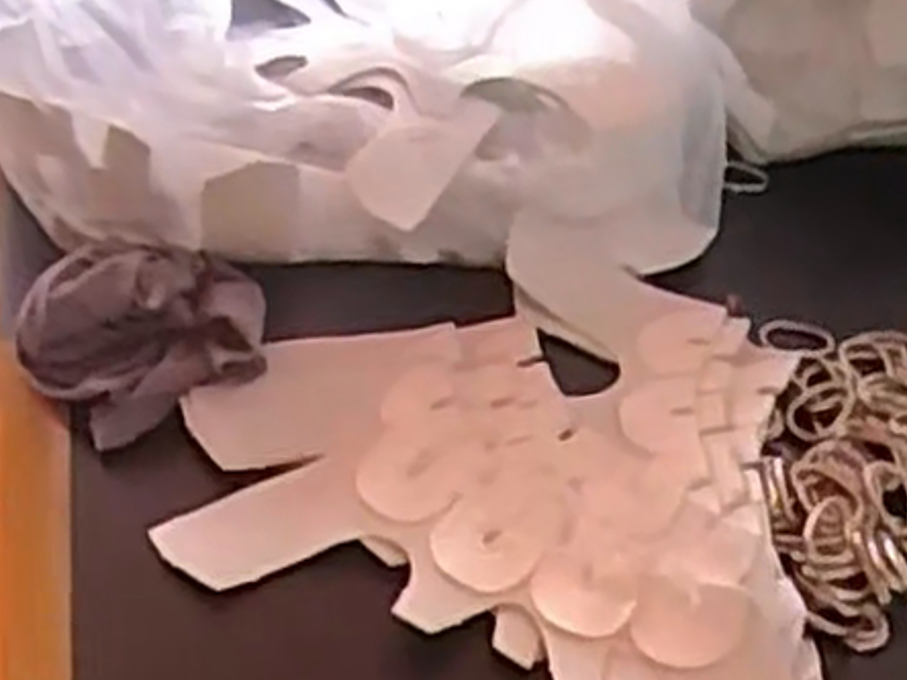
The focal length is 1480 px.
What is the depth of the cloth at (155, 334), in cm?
56.6
